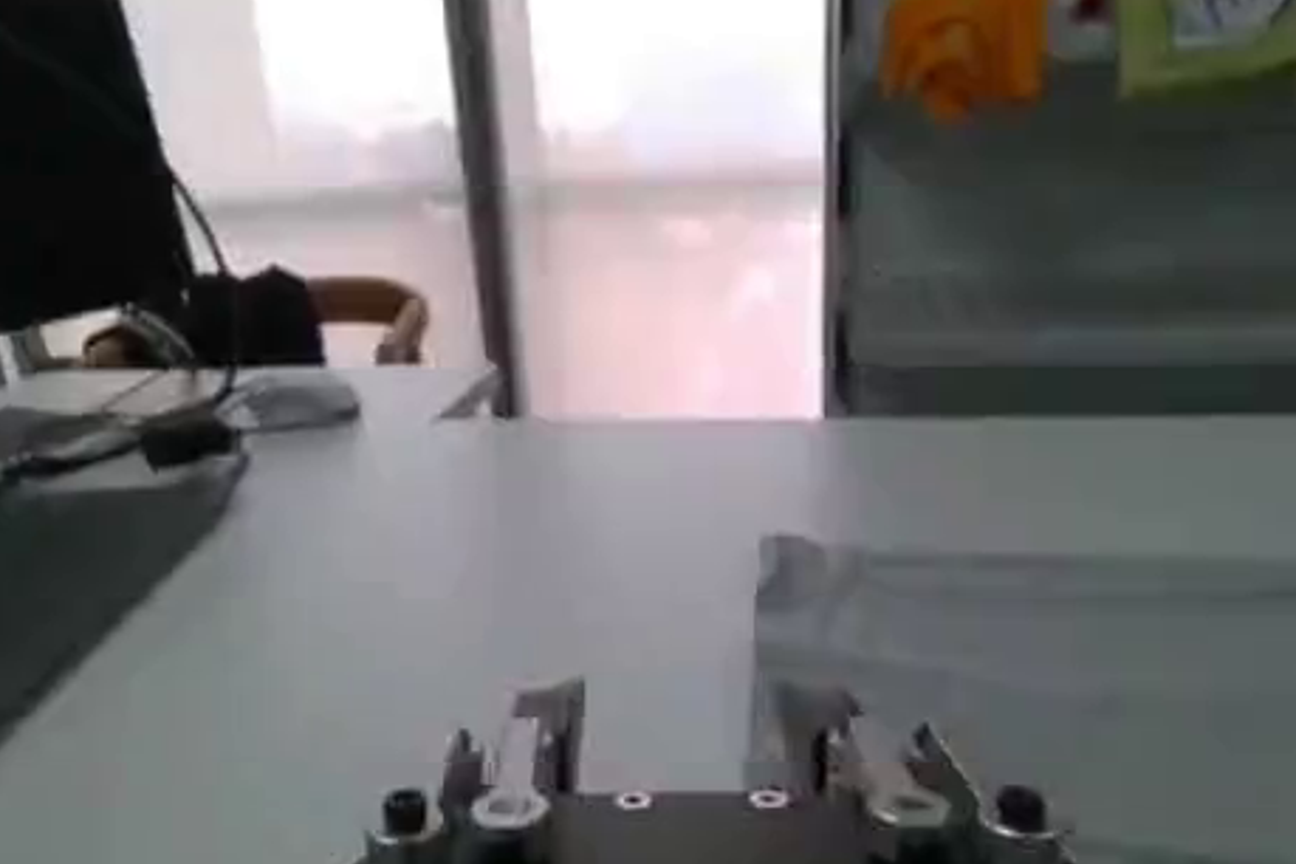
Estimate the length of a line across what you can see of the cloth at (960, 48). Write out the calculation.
True span ≈ 18.2 cm
Opposite edges: (885, 48), (1046, 48)
Span in the image = 1046 - 885 = 161 px
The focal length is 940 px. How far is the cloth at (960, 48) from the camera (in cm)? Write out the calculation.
Depth = focal length · true span / span in the image = 940 · 18.2 / 161 = 106.3 cm
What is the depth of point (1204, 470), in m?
0.599
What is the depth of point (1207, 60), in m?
1.041
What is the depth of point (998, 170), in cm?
147.3
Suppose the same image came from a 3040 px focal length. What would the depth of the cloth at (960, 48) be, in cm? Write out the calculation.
Depth = focal length · true span / span in the image = 3040 · 18.2 / 161 = 343.7 cm
